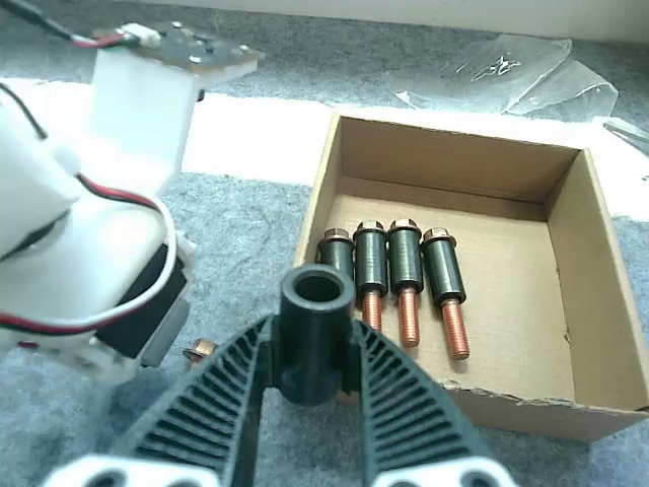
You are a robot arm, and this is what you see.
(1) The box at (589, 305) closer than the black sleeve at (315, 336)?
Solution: No
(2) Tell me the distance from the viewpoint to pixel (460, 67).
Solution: 0.39 meters
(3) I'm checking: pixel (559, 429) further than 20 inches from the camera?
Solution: No
